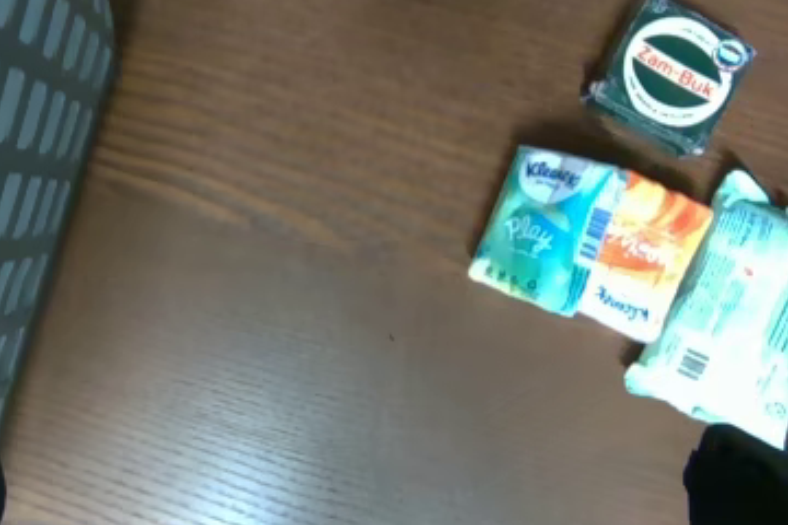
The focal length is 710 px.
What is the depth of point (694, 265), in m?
0.356
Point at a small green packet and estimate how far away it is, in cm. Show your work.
Pixel: (679, 60)
Edges: (639, 131), (703, 19)
Size in the image = √((703 - 639)² + (131 - 19)²) = 129 px
Real size ≈ 6.5 cm
Depth = focal length × real size / size in the image = 710 × 6.5 / 129 = 35.8 cm
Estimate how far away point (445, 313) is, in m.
0.380
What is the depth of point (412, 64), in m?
0.385
